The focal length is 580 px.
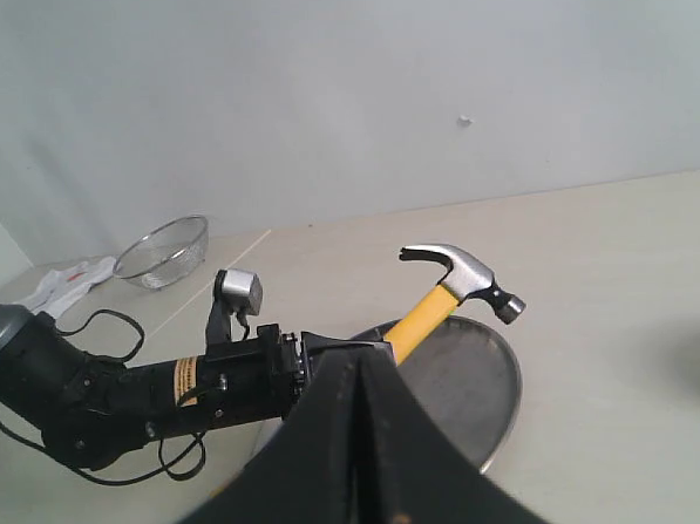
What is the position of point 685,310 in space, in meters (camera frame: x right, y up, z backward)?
(0.286, -0.041, -0.498)

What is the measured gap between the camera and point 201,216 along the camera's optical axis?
49.20 inches

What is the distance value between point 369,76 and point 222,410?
558 mm

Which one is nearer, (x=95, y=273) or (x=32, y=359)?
(x=32, y=359)

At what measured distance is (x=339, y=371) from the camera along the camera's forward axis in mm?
105

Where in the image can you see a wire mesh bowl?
(161, 249)

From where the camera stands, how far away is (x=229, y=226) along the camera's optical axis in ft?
4.09

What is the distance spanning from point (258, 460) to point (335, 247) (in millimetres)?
894

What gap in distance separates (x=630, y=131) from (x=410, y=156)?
316 mm

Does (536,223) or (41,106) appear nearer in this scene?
(536,223)

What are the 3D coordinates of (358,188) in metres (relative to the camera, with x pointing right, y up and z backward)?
(0.014, 0.129, -0.998)

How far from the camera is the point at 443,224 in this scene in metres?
0.86

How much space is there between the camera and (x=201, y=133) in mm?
1086

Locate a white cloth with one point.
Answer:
[68, 281]

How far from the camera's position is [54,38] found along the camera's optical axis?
3.602 ft

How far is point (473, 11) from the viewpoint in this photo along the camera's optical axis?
690 millimetres

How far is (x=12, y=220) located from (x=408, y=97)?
1.47 meters

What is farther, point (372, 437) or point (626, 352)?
point (626, 352)

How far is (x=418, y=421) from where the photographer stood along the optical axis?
0.09m
